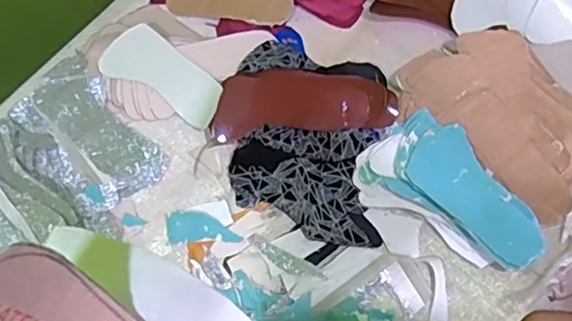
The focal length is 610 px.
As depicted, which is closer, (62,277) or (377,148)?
(62,277)

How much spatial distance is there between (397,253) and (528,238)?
13.3 centimetres

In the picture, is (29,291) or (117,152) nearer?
(29,291)

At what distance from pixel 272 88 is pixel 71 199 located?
0.249 m

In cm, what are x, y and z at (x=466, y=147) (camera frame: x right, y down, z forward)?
(19.6, -1.4, 65.2)

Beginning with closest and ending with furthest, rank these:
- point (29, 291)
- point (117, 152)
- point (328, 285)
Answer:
point (29, 291) → point (328, 285) → point (117, 152)

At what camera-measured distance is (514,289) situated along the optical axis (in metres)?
0.623

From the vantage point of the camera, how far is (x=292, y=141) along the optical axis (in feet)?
2.203

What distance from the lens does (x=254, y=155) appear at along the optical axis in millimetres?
670

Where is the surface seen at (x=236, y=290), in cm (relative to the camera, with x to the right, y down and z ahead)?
(-5.1, 13.4, 62.9)

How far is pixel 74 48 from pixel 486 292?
546 millimetres

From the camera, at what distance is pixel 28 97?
2.319ft

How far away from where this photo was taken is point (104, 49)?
28.19 inches

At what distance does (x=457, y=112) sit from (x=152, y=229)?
363mm

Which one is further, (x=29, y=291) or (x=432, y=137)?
(x=432, y=137)

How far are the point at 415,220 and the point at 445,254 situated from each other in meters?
0.048

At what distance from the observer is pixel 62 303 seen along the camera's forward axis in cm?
21.7

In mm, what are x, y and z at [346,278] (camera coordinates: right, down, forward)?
(62, 122, 625)

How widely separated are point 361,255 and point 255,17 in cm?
30.6

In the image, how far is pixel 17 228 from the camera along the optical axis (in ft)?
2.104

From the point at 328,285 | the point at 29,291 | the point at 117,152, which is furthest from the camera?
the point at 117,152

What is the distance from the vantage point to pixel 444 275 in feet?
2.060

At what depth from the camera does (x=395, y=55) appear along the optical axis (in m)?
0.712
